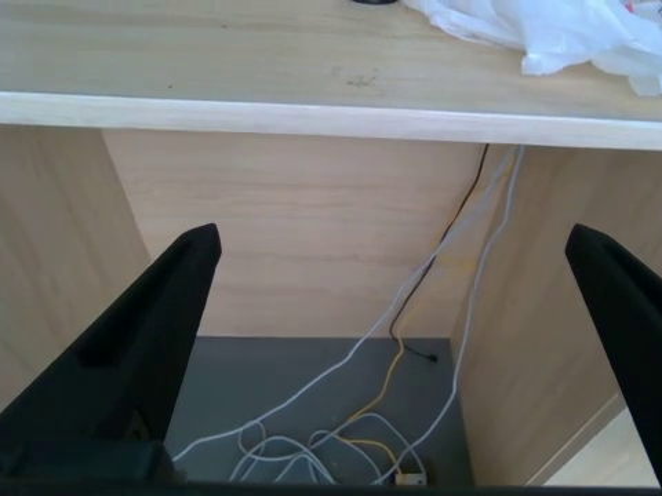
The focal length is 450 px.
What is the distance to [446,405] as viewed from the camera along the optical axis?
1090 mm

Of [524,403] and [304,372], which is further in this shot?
[304,372]

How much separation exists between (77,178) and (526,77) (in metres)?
0.675

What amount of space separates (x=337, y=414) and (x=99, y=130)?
77.0cm

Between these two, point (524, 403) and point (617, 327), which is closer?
point (617, 327)

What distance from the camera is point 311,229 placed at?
938 mm

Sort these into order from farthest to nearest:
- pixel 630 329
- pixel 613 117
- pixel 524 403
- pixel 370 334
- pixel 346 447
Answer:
pixel 370 334
pixel 346 447
pixel 524 403
pixel 613 117
pixel 630 329

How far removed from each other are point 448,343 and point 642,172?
79.3 centimetres

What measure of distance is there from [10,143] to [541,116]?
61.3 centimetres

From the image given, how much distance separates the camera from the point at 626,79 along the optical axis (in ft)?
0.955

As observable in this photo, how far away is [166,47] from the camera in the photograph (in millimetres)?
305

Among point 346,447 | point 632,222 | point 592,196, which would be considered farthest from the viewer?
point 346,447

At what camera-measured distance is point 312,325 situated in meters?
1.184

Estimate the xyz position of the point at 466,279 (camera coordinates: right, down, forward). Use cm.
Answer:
(30.9, 7.4, 102.6)

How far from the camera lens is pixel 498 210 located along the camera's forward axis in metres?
0.860

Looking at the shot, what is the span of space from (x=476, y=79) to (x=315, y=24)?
0.127 meters

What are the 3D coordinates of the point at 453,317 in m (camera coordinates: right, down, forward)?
(0.307, 0.180, 1.135)

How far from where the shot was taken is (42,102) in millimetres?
269

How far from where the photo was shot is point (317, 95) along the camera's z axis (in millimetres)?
272

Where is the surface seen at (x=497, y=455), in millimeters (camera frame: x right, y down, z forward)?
(329, 414, 874)

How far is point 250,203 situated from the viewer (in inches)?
35.00

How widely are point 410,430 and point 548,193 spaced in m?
0.658
